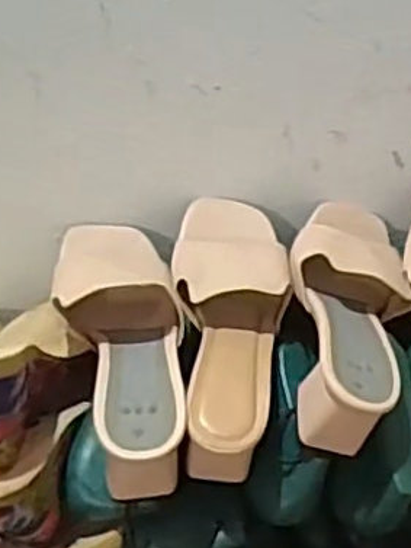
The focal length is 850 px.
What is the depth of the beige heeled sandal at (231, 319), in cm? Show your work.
Edge pixels: (229, 199), (229, 483)
Physical size ≈ 21.1 cm
Size in pixels = 483 - 199 = 284 px
Distance = focal length * physical size / size in pixels = 850 * 21.1 / 284 = 63.2 cm
